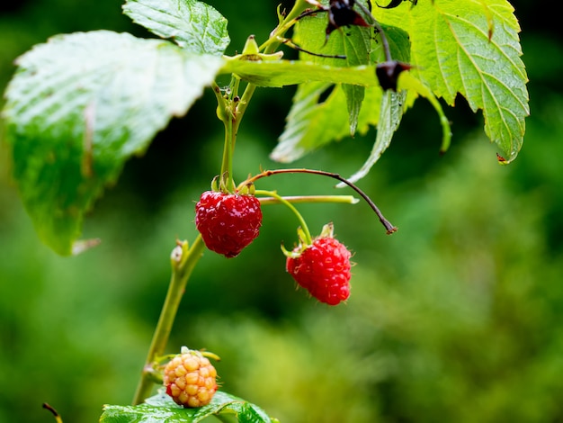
From the unripe yellow raspberry at (190, 379) to the ripe red raspberry at (322, 269) it is 45 mm.
From where the picture was taken, the surface at (89, 147) is about 182 mm away.
From the camera's viewpoint, the closer of the surface at (468, 68) and the surface at (31, 155) is the surface at (31, 155).
The estimated depth of the ripe red raspberry at (322, 269) from the camera is 254 mm.
The distance from the camera to the unripe yellow raspberry at (190, 379) is 248 mm.
The camera is separated from the surface at (441, 60) by 252 mm.
From the surface at (89, 147) to the surface at (468, 68) it is 112 mm.
